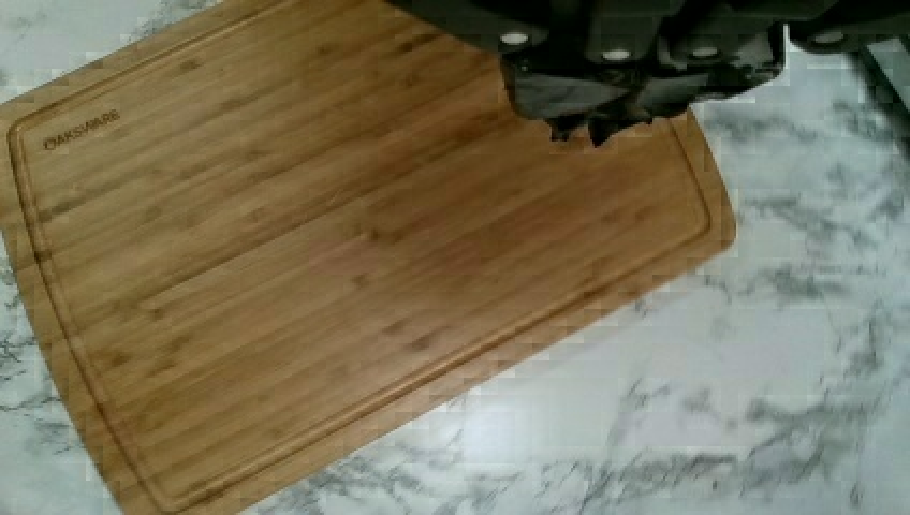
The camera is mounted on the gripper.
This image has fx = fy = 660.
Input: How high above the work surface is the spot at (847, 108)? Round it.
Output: 0.00 metres
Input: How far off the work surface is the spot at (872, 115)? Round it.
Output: 0.00 metres
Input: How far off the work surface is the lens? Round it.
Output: 0.42 metres
